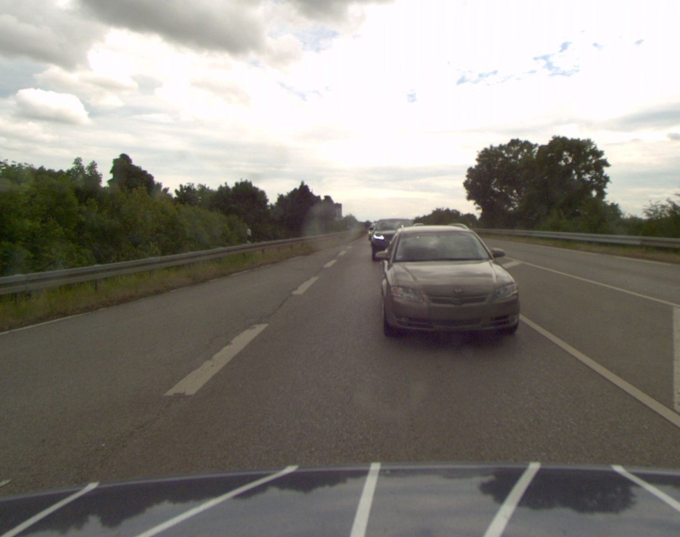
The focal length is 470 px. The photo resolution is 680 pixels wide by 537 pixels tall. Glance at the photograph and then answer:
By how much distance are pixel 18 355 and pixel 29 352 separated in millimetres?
147

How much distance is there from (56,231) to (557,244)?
24.3 metres

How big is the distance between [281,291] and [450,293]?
6707 mm

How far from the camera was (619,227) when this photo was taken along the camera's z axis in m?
21.7

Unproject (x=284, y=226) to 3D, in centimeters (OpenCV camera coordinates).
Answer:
(-847, -675, 7510)

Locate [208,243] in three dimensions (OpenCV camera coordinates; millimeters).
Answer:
(-9602, -1994, 35793)

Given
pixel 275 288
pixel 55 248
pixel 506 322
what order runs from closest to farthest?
1. pixel 506 322
2. pixel 275 288
3. pixel 55 248

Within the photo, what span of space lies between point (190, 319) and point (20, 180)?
14992mm

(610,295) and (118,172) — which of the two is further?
(118,172)

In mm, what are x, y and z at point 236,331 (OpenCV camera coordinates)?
(-1591, 961, 7666)

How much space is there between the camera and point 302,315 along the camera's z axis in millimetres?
8566

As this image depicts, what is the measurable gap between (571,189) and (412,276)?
3550cm

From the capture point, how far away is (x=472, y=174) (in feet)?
156

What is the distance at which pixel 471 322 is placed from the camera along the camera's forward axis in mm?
5543

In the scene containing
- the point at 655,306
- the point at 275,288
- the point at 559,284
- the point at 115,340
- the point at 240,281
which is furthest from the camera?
the point at 240,281

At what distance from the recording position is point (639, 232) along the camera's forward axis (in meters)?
19.3

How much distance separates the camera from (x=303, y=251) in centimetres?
2384

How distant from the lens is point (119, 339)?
748 centimetres

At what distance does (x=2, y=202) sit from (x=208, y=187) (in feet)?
201

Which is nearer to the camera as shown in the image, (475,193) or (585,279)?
(585,279)

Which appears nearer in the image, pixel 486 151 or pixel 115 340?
pixel 115 340

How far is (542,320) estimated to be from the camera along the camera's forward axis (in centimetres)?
738

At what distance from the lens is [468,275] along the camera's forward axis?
5846mm
